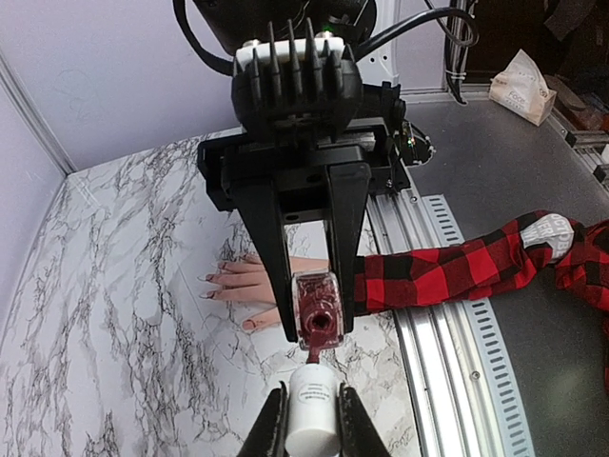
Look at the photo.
Q1. Can you estimate how far the spot at pixel [51, 188] is from the spot at pixel [121, 422]? [cm]
A1. 64.3 cm

Q2. Depth estimate for the spot at pixel [49, 238], please. [cm]
A2. 53.9 cm

Q3. How distant is the spot at pixel [320, 418] from the spot at pixel [541, 231]? [cm]
A3. 39.8 cm

Q4. farther from camera: the spot at pixel [121, 422] than the spot at pixel [51, 188]? Return a boolean.
A4. false

Q5. For this image, determine the depth of the spot at pixel [541, 231]. [cm]
A5. 33.8 cm

